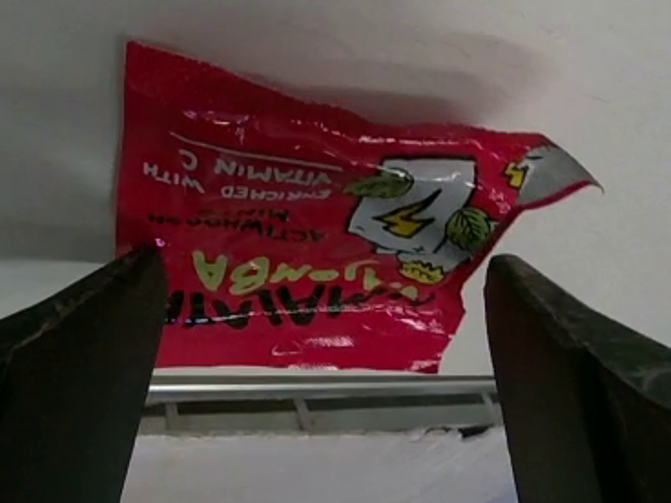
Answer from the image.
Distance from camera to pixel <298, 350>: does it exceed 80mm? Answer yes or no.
yes
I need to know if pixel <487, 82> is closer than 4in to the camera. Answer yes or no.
no
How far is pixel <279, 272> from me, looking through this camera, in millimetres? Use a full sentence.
The range from the camera to pixel <279, 272> is 161mm.
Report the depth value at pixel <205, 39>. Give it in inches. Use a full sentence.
Pixel <205, 39> appears at a camera distance of 4in.
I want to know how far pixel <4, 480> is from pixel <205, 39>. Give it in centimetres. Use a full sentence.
A straight line from pixel <4, 480> to pixel <205, 39> would be 7cm long.
